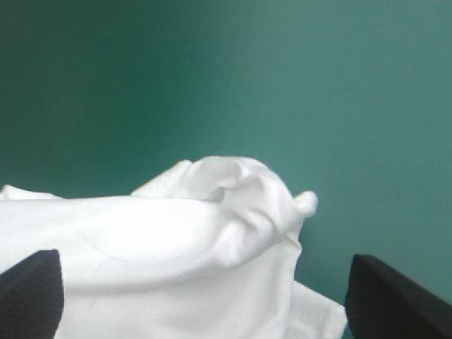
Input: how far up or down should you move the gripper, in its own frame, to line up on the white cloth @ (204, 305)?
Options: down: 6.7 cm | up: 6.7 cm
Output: down: 6.7 cm
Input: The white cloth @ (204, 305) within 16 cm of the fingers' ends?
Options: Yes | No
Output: Yes
